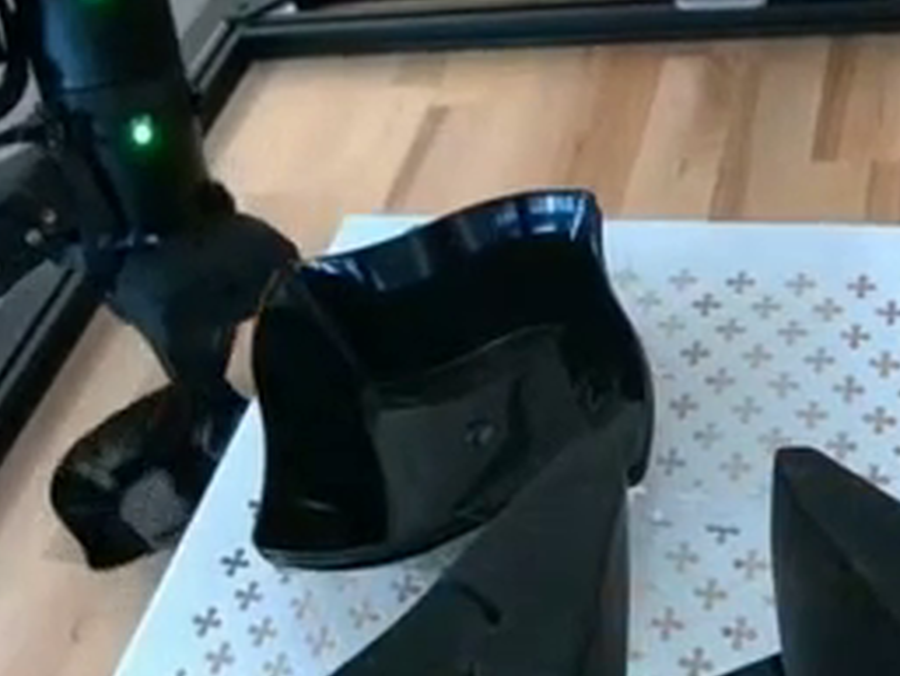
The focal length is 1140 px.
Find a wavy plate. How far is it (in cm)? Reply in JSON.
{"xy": [439, 394], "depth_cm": 29.4}
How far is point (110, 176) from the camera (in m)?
0.427
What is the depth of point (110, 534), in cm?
46.4
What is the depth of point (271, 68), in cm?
70.1
